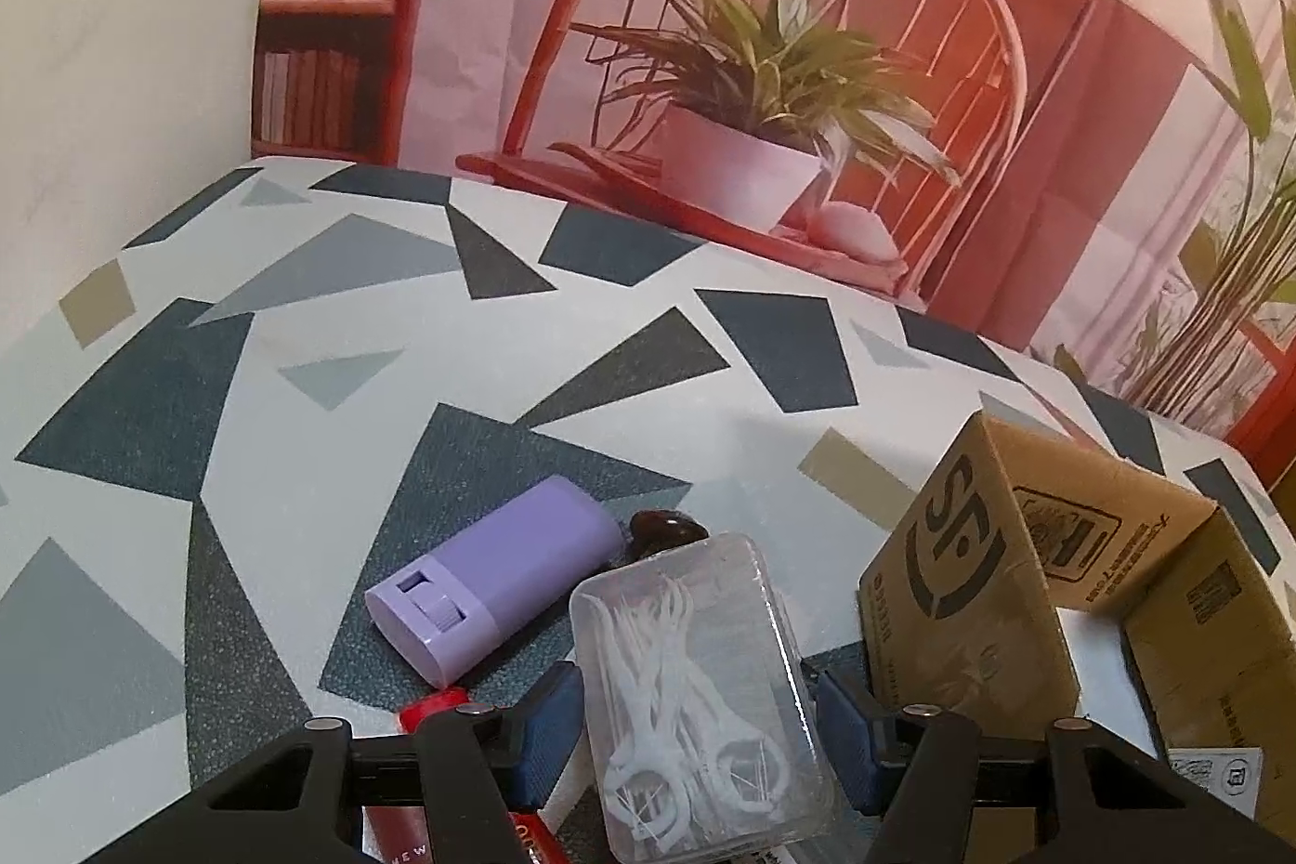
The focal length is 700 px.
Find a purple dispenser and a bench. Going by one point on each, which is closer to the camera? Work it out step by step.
Purple dispenser: at (496, 593), depth ≈ 20.4 cm
Bench: at (245, 407), depth ≈ 24.7 cm
Depths: 20.4 < 24.7
Answer: purple dispenser
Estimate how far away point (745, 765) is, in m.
0.13
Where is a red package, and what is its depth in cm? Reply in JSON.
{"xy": [403, 844], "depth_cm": 14.1}
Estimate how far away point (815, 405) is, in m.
0.37
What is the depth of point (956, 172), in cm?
49.6
